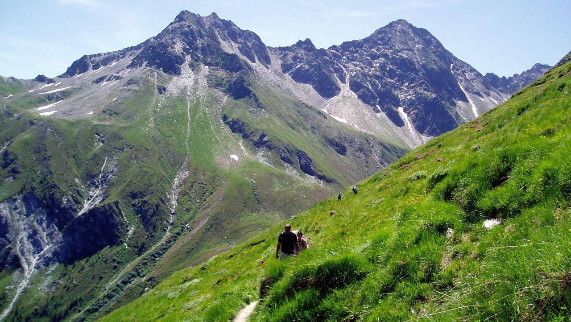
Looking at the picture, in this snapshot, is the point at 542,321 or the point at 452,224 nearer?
the point at 542,321

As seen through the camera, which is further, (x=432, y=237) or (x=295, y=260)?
(x=295, y=260)

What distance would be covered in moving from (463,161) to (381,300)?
6.69m

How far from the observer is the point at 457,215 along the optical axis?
25.7 feet

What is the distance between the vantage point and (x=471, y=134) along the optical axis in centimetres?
2719

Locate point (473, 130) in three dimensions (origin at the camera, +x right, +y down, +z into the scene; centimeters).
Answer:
(1956, -323, 2972)

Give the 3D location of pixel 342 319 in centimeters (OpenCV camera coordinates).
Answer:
(132, 366, 657)

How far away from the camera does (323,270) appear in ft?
25.2

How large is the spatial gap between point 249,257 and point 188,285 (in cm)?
663

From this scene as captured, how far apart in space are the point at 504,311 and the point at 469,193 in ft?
16.2

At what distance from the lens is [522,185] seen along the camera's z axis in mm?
7207

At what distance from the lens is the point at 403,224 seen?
8852 mm

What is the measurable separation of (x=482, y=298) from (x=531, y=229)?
2102 mm

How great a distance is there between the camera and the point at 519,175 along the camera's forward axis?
7.59 metres

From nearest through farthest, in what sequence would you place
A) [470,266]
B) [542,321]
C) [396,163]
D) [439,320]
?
1. [542,321]
2. [439,320]
3. [470,266]
4. [396,163]

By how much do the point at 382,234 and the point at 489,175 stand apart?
367 centimetres

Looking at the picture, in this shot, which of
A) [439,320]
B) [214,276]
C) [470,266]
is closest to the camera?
[439,320]

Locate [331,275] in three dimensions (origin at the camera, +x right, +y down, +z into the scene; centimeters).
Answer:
(122, 305, 762)

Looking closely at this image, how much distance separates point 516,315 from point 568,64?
1917 inches

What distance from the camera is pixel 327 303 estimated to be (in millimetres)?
6895

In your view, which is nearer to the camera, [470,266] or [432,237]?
[470,266]

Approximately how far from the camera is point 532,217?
5.95m

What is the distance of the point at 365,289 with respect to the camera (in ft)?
22.5
